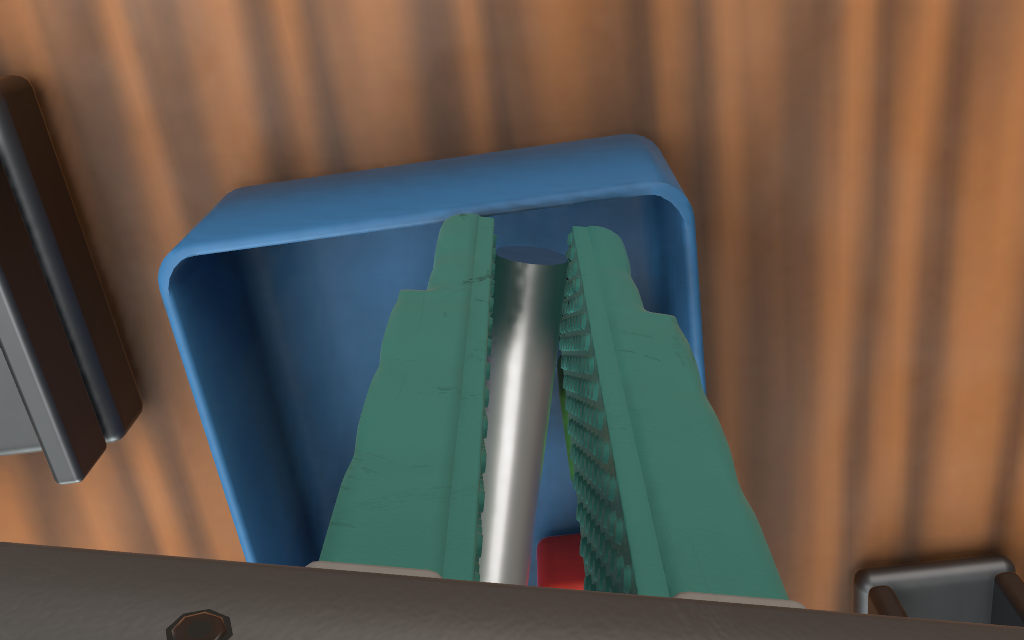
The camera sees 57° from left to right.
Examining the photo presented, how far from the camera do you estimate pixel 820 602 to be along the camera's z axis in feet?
1.011

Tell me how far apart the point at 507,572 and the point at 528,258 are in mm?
72

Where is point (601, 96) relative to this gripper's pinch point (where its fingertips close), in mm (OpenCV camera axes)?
(20, -47, 33)

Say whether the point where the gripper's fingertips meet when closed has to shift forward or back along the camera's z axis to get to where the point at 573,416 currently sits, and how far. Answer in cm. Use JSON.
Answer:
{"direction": "back", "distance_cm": 4.2}

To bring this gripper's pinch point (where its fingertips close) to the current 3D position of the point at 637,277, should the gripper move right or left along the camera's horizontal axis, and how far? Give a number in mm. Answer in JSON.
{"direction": "right", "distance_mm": 31}

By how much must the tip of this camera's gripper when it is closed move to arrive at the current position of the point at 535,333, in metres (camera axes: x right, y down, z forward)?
(0.002, 0.014, -0.013)

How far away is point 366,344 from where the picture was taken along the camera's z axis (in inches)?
10.52

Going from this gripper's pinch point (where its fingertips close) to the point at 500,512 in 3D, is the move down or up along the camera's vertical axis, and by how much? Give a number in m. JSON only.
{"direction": "down", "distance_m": 0.053}

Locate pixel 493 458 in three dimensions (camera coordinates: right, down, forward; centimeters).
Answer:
(-0.4, 3.0, 20.4)

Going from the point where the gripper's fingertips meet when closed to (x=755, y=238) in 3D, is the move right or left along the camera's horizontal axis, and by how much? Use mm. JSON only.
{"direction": "right", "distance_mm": 63}

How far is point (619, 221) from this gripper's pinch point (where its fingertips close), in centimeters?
5.3

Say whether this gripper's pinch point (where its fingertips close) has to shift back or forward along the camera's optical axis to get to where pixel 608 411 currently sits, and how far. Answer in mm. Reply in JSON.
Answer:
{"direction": "back", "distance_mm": 78}

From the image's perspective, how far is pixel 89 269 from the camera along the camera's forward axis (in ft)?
0.832

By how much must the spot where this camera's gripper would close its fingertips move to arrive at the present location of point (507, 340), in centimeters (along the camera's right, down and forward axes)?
(-0.4, 1.5, -1.2)

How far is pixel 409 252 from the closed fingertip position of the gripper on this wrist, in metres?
0.058

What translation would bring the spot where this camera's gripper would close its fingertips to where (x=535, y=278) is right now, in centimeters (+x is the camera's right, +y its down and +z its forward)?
(0.1, 0.2, -1.6)

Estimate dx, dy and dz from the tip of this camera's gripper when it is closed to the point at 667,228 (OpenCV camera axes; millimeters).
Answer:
(35, -12, 23)

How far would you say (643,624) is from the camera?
0.249ft
